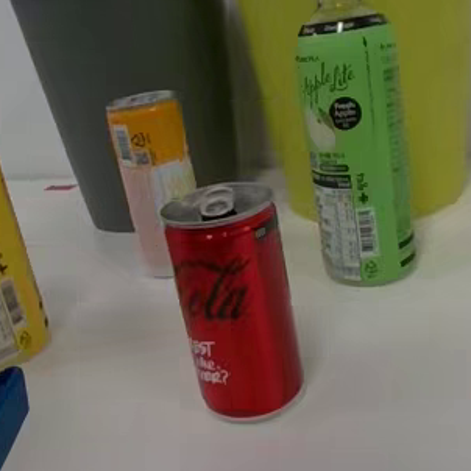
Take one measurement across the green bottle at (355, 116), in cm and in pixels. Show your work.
Real size: about 5.7 cm
Endpoints: (306, 121), (401, 112)
Size in the image = sqrt((401 - 306)^2 + (121 - 112)^2) = 95 px
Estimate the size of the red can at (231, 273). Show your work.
Real size: about 11.2 cm
Endpoints: (212, 186), (263, 417)
Size in the image = sqrt((263 - 212)^2 + (417 - 186)^2) = 237 px
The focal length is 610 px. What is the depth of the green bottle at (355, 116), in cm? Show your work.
Depth = focal length * real size / size in the image = 610 * 5.7 / 95 = 36.6 cm
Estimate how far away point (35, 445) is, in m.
0.30
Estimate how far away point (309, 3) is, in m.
0.43
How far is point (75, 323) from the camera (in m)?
0.42
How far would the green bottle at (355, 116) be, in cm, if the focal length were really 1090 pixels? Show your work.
Depth = focal length * real size / size in the image = 1090 * 5.7 / 95 = 65.4 cm
